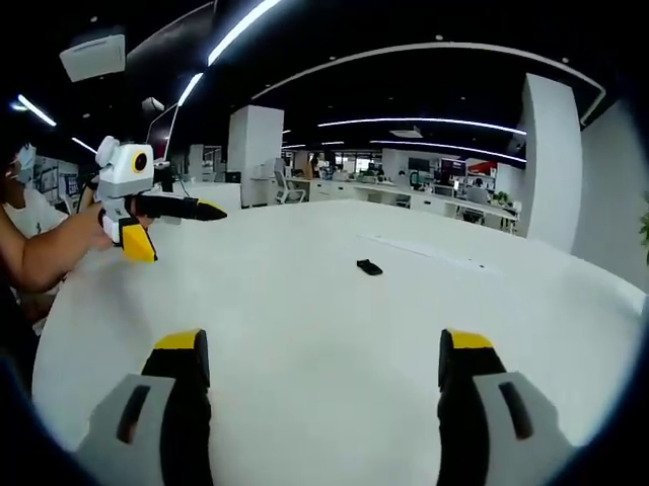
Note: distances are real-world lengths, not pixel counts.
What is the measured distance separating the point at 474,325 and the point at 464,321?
12 millimetres

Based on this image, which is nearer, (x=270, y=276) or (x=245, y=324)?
(x=245, y=324)

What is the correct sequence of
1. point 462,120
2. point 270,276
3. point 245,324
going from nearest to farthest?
1. point 245,324
2. point 270,276
3. point 462,120

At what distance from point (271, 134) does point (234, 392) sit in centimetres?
541.1

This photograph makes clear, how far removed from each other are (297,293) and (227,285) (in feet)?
0.28

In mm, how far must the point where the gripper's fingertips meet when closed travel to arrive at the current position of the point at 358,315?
75

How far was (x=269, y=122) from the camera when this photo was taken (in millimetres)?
4471

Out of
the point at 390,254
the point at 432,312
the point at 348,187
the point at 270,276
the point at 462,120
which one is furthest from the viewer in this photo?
the point at 462,120

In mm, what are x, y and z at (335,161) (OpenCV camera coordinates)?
(309, -2214, 5522)

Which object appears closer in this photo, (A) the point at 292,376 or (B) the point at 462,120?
(A) the point at 292,376

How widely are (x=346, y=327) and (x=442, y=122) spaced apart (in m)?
5.45

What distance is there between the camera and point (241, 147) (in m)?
4.38

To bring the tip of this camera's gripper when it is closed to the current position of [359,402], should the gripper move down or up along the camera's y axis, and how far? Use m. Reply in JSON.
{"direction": "down", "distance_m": 0.046}

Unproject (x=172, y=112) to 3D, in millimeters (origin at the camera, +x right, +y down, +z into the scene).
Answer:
(-572, -495, 547)

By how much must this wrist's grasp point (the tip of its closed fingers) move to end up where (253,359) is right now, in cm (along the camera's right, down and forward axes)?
(-6.4, 3.2, 0.8)

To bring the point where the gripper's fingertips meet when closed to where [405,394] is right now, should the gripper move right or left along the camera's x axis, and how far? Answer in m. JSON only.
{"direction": "right", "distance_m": 0.043}

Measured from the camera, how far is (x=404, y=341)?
0.16 metres

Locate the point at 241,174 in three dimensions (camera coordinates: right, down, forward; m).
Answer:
(-1.893, -1.583, 4.531)

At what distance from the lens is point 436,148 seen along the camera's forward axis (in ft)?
16.29

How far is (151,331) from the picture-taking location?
0.449 feet

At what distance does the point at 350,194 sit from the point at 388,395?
2.78m

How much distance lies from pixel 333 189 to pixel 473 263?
8.949 feet

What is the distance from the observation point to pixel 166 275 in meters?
0.24

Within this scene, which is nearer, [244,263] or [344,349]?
[344,349]

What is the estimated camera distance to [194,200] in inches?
10.07

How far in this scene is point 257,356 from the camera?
5.51 inches

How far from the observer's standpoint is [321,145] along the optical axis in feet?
18.05
